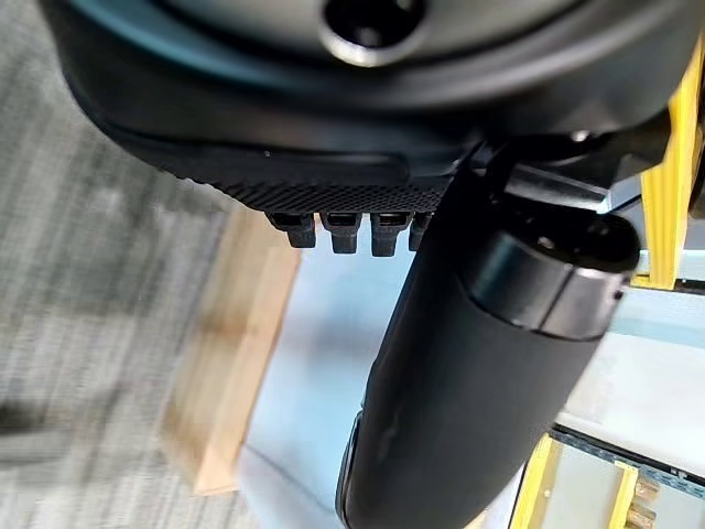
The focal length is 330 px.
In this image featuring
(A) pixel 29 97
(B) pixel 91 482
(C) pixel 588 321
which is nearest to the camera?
(C) pixel 588 321

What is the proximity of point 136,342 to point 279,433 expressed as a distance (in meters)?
0.291

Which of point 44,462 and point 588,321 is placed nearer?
point 588,321

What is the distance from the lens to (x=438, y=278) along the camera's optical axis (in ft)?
0.221

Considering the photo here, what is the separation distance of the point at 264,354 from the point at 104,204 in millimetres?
325

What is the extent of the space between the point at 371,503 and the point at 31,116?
0.620m

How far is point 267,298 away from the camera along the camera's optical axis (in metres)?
0.524

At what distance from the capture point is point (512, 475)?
80mm

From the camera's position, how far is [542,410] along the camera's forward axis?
6.9cm

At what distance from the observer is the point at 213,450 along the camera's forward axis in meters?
0.486

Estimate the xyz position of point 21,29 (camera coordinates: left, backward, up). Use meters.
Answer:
(0.443, -0.407, 0.315)

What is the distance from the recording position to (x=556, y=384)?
67 mm

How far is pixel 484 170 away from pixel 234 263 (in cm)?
57.0

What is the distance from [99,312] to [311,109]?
612 millimetres

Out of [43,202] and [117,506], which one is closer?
[43,202]

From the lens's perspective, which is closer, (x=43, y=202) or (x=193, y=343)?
(x=43, y=202)

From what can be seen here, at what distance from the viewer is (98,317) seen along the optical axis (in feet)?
1.659

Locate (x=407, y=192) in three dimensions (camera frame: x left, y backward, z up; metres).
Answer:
(-0.009, -0.083, 0.021)

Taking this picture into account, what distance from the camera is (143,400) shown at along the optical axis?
0.561 meters

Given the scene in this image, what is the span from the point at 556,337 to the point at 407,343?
0.097 feet

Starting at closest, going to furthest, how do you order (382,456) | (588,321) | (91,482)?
(588,321), (382,456), (91,482)

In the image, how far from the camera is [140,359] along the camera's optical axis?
551 millimetres

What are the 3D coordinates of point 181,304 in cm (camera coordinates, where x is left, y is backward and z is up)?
(32.8, -58.4, -4.8)
